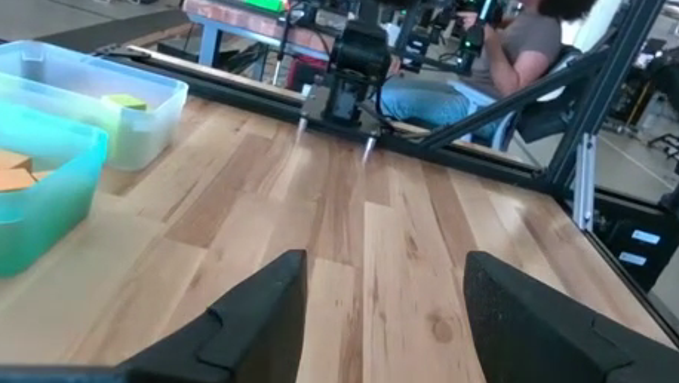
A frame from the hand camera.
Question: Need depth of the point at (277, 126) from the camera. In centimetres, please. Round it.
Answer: 71 cm

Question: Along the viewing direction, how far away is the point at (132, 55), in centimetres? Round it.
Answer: 76 cm

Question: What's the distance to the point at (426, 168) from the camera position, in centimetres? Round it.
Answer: 73 cm

